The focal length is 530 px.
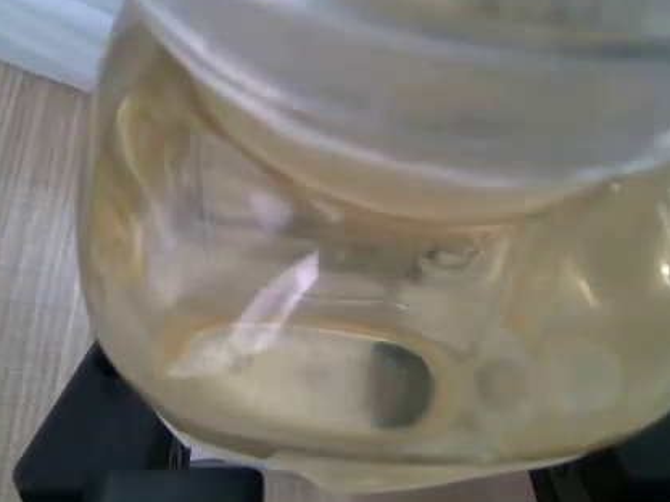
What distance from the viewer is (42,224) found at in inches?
7.93

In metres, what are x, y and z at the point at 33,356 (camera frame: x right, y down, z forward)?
(-0.111, 0.039, 0.185)

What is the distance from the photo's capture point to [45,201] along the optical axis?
0.673 feet

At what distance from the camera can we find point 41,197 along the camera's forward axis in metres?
0.204

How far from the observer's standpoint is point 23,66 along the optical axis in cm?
21.8

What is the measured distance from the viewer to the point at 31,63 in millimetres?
221

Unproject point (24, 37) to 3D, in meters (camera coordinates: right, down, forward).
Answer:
(-0.138, -0.096, 0.222)

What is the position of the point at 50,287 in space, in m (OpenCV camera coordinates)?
(-0.110, 0.014, 0.196)

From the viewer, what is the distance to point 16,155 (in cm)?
20.4

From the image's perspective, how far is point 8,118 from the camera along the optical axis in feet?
0.680

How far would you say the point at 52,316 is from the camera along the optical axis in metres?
0.193

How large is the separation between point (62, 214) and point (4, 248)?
26mm

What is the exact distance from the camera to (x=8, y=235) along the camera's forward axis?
192 millimetres
